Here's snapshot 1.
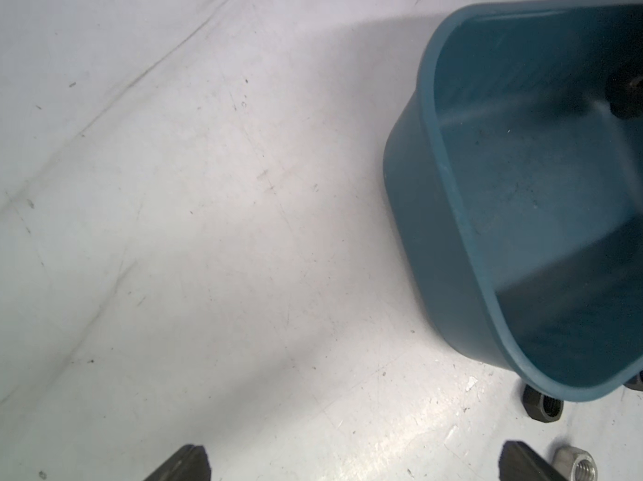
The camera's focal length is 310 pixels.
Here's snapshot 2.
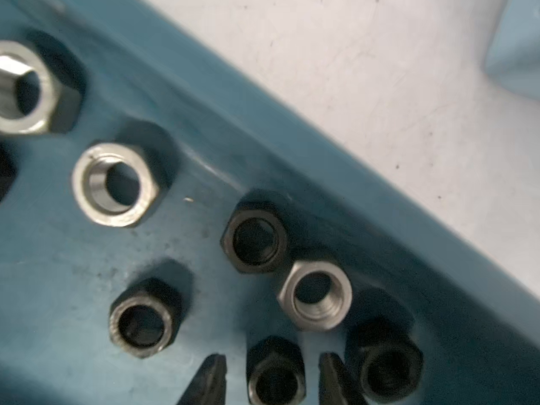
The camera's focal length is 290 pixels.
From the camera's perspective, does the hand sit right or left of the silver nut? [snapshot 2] Right.
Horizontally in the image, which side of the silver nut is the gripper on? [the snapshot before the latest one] Left.
